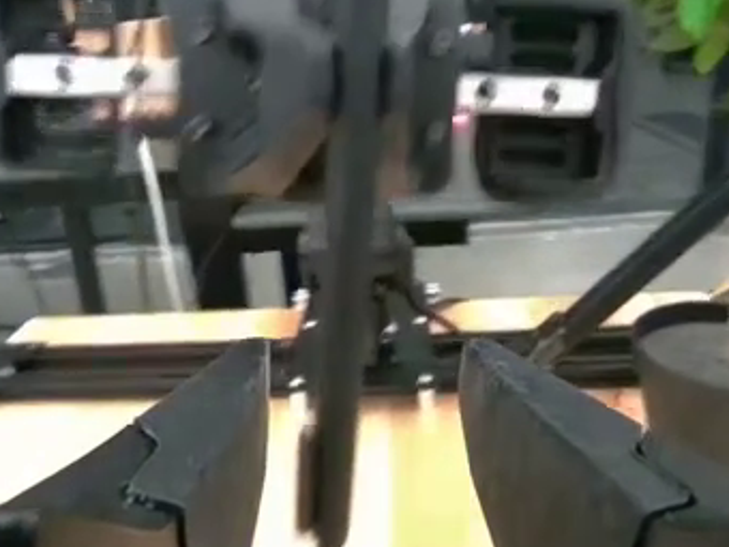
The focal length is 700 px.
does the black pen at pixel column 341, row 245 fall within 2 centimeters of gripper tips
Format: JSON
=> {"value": false}
